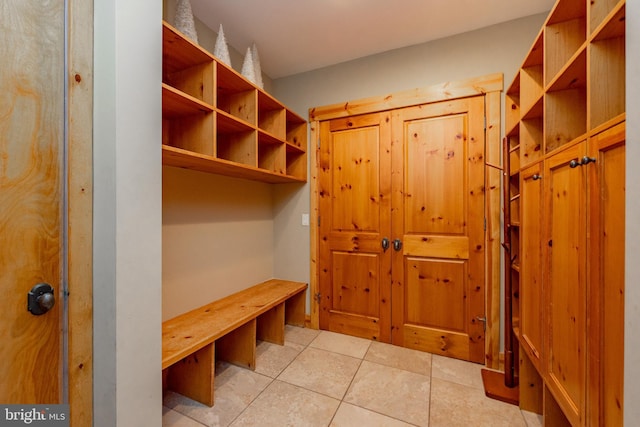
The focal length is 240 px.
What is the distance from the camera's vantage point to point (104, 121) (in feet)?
3.09

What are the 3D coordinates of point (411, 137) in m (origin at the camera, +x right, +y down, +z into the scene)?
(0.83, -0.69, 2.20)

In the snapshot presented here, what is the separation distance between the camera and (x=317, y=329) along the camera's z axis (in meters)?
2.54

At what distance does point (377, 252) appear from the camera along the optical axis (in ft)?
7.67

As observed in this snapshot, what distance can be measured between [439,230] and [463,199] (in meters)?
0.32

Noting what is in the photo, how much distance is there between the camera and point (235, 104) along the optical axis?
197 cm

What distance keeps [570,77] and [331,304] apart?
2352 mm

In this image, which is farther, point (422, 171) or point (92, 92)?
point (422, 171)

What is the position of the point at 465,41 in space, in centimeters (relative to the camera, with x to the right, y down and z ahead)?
(123, -145, 205)

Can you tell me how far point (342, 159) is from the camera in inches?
97.4

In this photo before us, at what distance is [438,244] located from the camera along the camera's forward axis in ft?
6.95

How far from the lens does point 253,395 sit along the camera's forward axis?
160 centimetres

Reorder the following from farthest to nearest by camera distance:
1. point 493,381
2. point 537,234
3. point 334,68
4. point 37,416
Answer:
point 334,68 > point 493,381 > point 537,234 > point 37,416

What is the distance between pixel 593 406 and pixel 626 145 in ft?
2.86

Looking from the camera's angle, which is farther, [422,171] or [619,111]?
[422,171]

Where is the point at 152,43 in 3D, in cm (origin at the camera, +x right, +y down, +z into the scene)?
(-74, -75, 107)

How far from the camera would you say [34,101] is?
830mm

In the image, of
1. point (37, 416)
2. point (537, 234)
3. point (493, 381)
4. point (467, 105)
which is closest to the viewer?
point (37, 416)

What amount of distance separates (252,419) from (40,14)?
2057mm

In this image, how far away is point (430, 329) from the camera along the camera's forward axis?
6.97ft

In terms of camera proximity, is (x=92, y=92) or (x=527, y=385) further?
(x=527, y=385)

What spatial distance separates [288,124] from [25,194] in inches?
85.0

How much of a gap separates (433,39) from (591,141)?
179 centimetres
